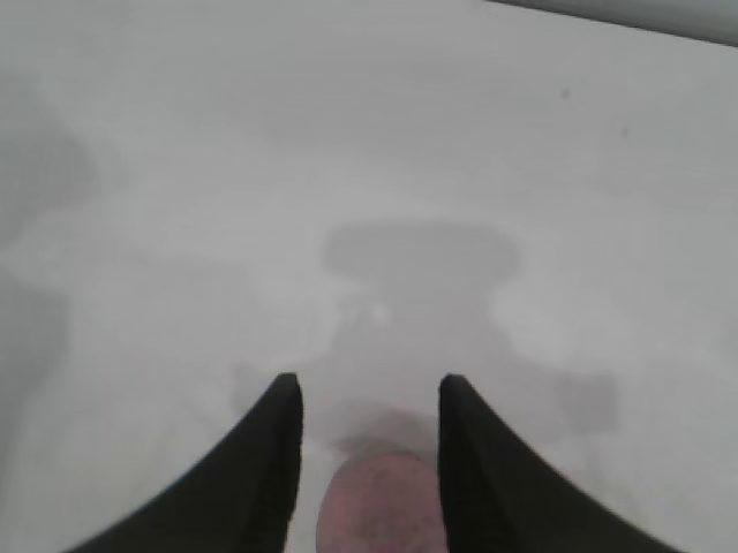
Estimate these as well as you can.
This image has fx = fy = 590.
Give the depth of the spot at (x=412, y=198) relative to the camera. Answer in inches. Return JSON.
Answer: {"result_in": 12.0}
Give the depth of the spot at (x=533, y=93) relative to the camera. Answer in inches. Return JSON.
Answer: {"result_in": 12.0}
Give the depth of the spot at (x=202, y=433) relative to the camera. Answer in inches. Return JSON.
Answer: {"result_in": 12.0}
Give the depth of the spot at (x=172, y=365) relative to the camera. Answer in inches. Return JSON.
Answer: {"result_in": 12.2}
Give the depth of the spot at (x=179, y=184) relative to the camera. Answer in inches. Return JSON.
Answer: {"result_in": 12.6}
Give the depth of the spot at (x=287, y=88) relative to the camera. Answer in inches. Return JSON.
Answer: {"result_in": 12.6}
